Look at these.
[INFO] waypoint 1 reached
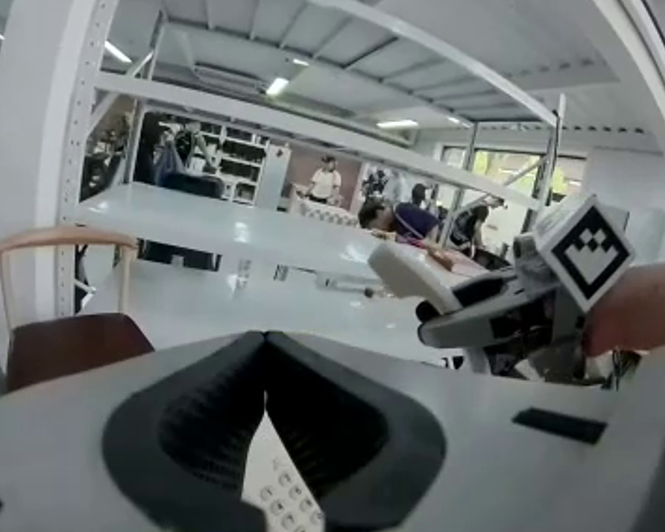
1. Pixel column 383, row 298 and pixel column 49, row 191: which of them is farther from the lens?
pixel column 383, row 298
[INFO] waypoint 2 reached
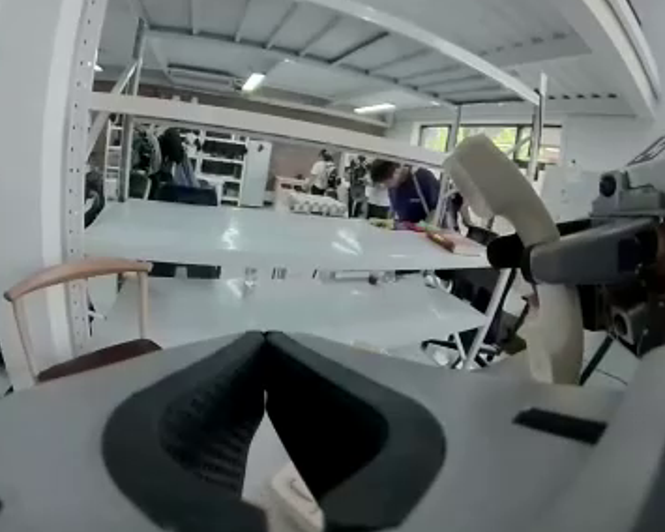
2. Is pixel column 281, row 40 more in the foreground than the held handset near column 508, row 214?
no
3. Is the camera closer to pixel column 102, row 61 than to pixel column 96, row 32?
no
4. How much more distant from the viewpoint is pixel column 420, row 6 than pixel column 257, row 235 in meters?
about 0.87 m
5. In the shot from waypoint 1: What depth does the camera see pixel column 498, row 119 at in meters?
about 1.46 m
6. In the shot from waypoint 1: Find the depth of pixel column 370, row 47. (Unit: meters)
about 0.98 m
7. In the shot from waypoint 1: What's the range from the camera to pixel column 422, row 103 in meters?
about 1.53 m
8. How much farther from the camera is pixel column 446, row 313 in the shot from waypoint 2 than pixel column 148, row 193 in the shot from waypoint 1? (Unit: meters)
0.59 m
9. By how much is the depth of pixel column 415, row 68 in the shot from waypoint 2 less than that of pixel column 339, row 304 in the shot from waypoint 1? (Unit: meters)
0.41 m
